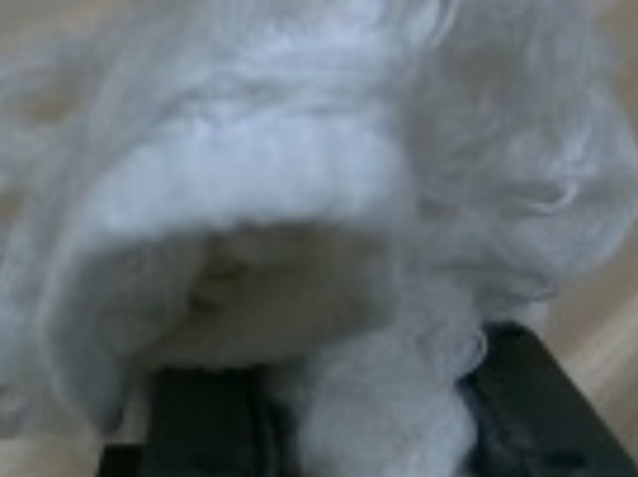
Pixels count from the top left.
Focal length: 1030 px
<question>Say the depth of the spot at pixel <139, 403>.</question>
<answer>0.093 m</answer>
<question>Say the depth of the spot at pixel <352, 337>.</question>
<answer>0.089 m</answer>
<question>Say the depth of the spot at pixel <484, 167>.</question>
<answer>0.091 m</answer>
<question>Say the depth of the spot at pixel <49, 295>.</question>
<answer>0.081 m</answer>
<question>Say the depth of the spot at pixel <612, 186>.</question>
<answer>0.096 m</answer>
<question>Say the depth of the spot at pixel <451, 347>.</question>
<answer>0.091 m</answer>
